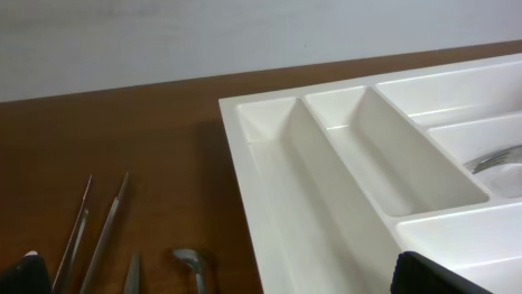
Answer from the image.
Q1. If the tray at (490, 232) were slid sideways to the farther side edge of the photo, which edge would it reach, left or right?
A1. Left.

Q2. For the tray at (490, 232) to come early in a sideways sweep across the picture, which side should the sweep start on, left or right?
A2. Right.

